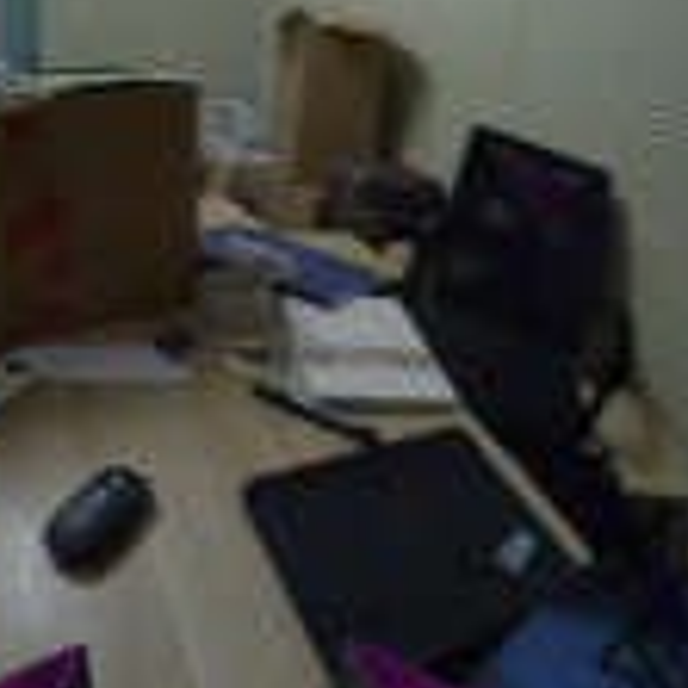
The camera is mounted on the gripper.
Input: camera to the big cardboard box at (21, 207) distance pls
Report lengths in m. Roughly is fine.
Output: 0.51 m
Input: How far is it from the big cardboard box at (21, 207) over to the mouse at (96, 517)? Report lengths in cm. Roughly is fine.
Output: 36 cm
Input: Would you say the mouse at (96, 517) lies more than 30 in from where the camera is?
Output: no
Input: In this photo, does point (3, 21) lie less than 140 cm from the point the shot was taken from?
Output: no
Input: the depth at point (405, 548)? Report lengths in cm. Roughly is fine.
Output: 41 cm
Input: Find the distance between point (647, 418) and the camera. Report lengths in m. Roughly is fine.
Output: 1.30 m
